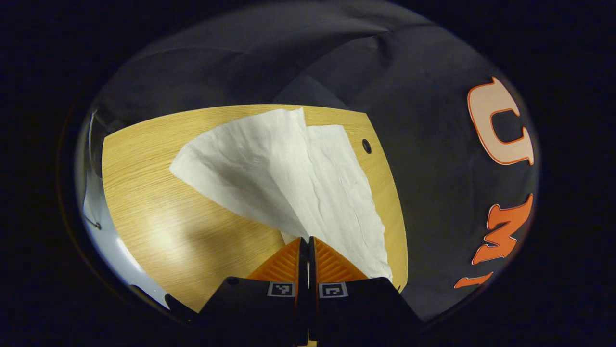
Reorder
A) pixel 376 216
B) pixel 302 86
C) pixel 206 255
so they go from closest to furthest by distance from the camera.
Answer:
pixel 206 255 < pixel 376 216 < pixel 302 86

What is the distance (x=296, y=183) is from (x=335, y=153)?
0.149m

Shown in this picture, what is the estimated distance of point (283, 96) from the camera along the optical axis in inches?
21.97

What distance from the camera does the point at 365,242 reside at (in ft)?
1.186

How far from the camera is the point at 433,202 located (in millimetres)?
444

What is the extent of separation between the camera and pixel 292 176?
0.871ft

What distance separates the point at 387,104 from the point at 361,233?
20.69 inches

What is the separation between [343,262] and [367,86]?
61.9 centimetres

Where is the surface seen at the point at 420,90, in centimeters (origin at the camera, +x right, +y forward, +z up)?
(38.9, 33.5, 34.0)

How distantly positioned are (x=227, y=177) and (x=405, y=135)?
586mm

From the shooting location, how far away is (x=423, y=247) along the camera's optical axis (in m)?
0.486

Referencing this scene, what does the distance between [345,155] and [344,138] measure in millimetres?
64

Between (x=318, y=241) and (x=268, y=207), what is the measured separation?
11.8cm

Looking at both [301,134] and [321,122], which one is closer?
[301,134]

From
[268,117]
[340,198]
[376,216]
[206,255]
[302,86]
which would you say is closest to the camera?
[206,255]

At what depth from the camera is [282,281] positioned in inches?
2.97

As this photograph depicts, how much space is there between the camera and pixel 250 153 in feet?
0.734

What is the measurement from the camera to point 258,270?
0.085m

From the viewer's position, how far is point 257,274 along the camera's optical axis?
80 millimetres

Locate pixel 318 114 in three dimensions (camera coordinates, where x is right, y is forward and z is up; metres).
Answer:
(0.029, 0.362, 0.183)

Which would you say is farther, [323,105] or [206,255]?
[323,105]

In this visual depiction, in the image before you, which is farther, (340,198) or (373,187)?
(373,187)

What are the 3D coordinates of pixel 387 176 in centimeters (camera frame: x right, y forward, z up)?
(31.6, 55.2, 0.5)
